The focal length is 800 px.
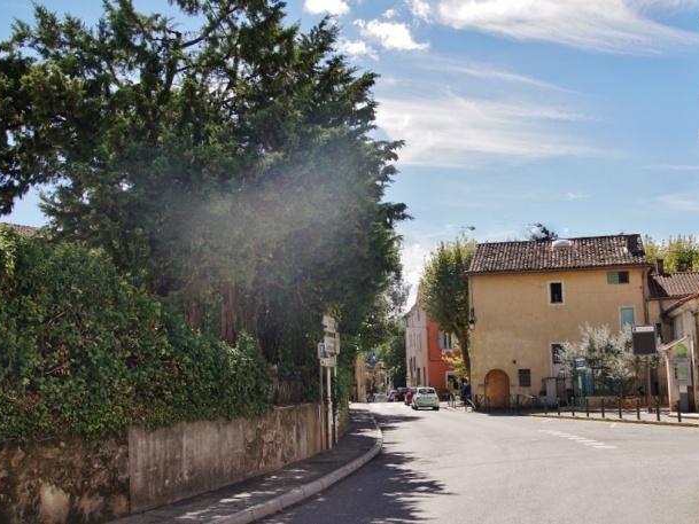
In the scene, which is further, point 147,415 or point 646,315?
point 646,315

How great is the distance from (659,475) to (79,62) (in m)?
12.7

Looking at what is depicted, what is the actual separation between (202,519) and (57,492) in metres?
1.81

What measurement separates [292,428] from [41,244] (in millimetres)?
8840

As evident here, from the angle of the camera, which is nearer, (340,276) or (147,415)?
(147,415)

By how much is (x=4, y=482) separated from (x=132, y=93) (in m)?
7.69

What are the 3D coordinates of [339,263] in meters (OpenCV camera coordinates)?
(-0.23, 0.03, 17.44)

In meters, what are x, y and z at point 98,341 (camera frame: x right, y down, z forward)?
(-3.05, 0.96, 9.66)

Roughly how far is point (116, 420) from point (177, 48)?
8.25 m

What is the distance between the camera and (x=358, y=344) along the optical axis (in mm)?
35498

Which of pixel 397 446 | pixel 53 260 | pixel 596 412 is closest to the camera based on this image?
pixel 53 260

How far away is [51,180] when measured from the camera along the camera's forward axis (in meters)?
15.8

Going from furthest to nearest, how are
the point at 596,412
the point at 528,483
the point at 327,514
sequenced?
the point at 596,412 → the point at 528,483 → the point at 327,514

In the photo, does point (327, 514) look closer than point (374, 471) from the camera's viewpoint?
Yes

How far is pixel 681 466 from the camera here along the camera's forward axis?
582 inches

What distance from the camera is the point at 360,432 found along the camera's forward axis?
26811 mm

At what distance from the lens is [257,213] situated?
1393 cm

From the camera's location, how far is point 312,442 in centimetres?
1868

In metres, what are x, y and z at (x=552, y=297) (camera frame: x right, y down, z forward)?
(12.33, 2.16, 48.19)

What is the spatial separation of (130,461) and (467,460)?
9200mm

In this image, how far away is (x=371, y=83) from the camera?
18326 millimetres

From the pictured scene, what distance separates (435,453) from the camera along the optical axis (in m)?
19.9

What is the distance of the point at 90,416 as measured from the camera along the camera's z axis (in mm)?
9500
